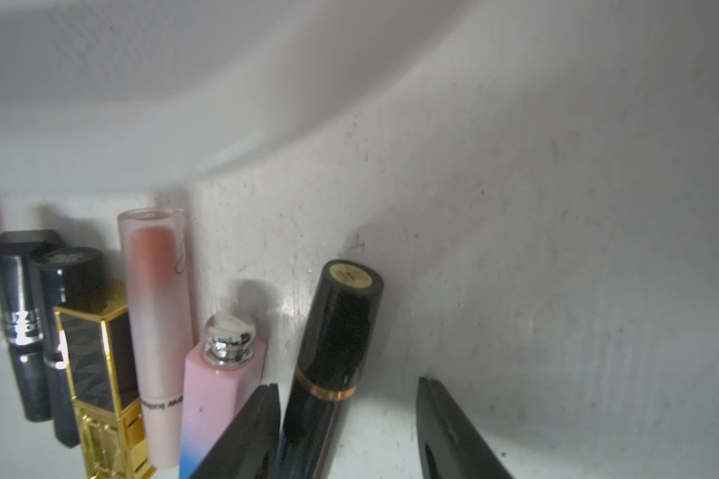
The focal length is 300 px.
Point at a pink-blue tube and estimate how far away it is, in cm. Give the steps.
Position in the image: (217, 398)
Opposite edges: (180, 445), (250, 323)
Apparent size = sqrt((250 - 180)^2 + (445 - 323)^2) = 141 px
Actual size ≈ 4.9 cm
Depth = focal length * actual size / apparent size = 300 * 4.9 / 141 = 10.4 cm
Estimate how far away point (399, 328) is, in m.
0.093
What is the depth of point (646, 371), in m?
0.078
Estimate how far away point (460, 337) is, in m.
0.089
